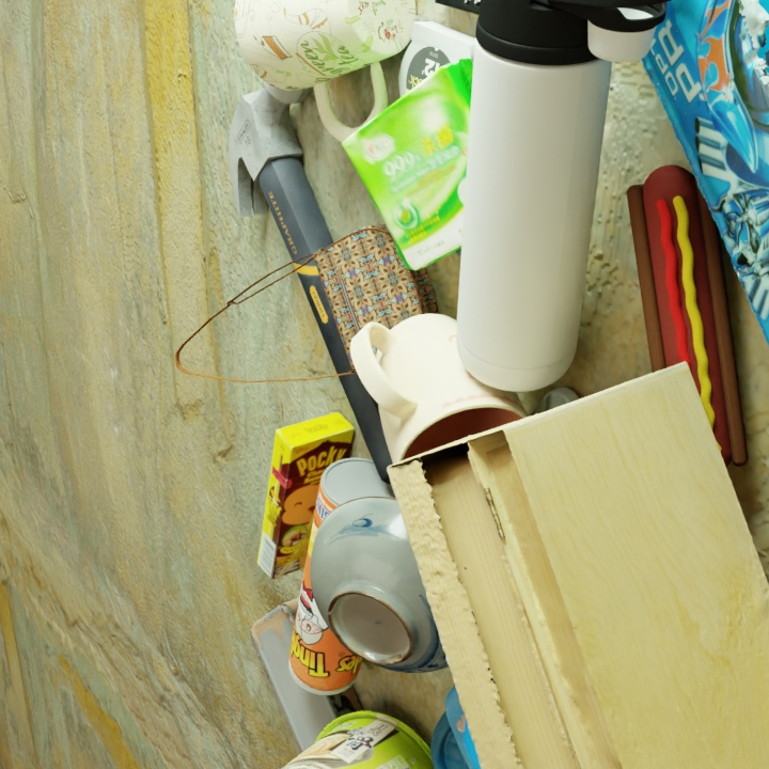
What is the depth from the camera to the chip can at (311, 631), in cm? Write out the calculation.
Edge pixels: (360, 458), (318, 695)
Real size across the line of sight ~ 19.4 cm
Apparent size = sqrt((360 - 318)**2 + (695 - 458)**2) = 241 px
Focal length ~ 980 px
Distance from the camera = focal length * real size / apparent size = 980 * 19.4 / 241 = 78.9 cm
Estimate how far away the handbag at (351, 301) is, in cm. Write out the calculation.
Edge pixels: (195, 376), (425, 269)
Real size across the line of sight ~ 17.7 cm
Apparent size = sqrt((425 - 195)**2 + (376 - 269)**2) = 254 px
Distance from the camera = focal length * real size / apparent size = 980 * 17.7 / 254 = 68.3 cm
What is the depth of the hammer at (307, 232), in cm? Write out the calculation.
Edge pixels: (287, 89), (378, 473)
Real size across the line of sight ~ 29.4 cm
Apparent size = sqrt((378 - 287)**2 + (473 - 89)**2) = 395 px
Distance from the camera = focal length * real size / apparent size = 980 * 29.4 / 395 = 72.9 cm
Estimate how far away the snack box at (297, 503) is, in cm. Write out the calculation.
Edge pixels: (316, 417), (292, 571)
Real size across the line of sight ~ 12.9 cm
Apparent size = sqrt((316 - 292)**2 + (571 - 417)**2) = 156 px
Distance from the camera = focal length * real size / apparent size = 980 * 12.9 / 156 = 81.0 cm
